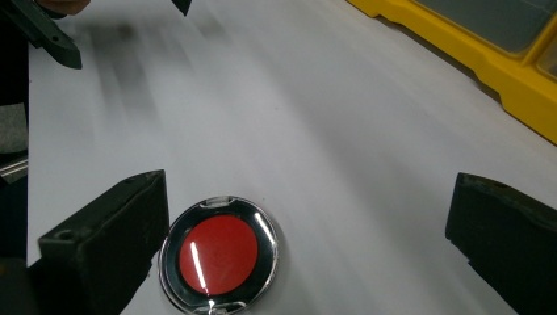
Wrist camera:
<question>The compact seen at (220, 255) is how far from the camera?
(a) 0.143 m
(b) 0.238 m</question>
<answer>(a)</answer>
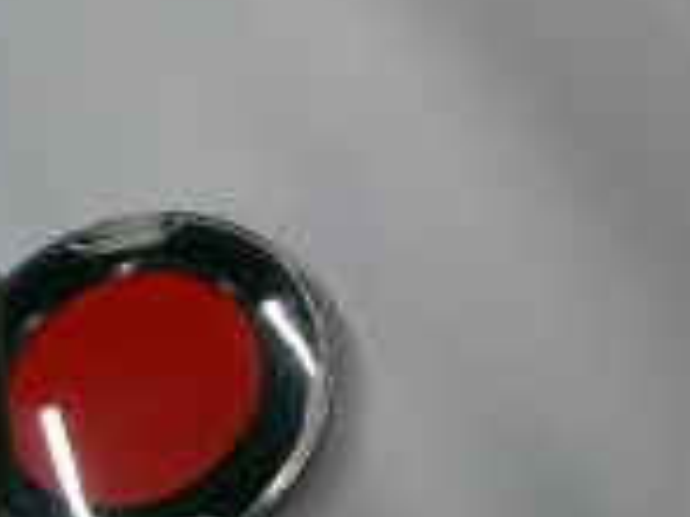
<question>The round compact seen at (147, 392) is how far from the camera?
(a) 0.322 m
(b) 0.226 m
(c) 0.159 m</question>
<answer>(c)</answer>
